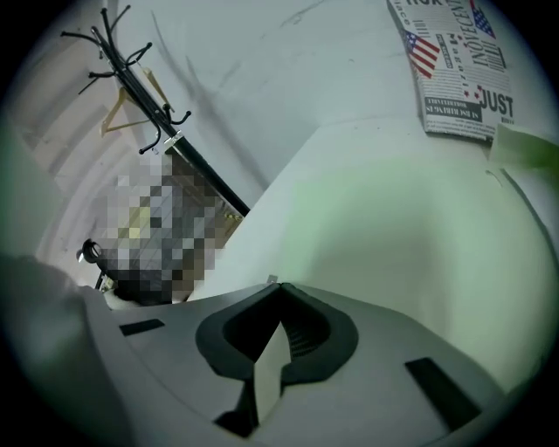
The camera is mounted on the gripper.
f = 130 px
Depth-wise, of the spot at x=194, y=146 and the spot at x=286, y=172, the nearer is the spot at x=286, y=172.
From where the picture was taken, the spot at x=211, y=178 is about 0.482 m away.
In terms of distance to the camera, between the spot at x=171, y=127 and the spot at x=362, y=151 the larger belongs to the spot at x=171, y=127.
